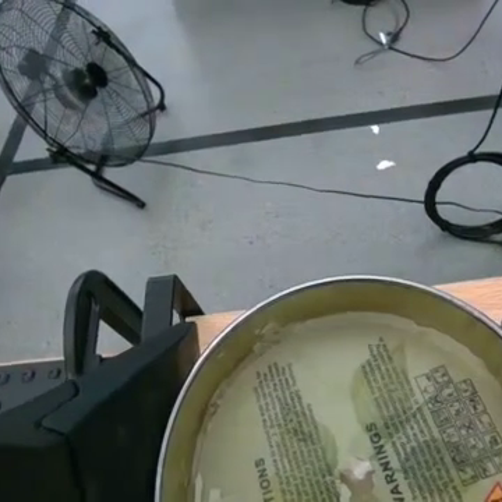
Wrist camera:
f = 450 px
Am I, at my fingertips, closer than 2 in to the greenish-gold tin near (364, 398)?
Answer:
yes
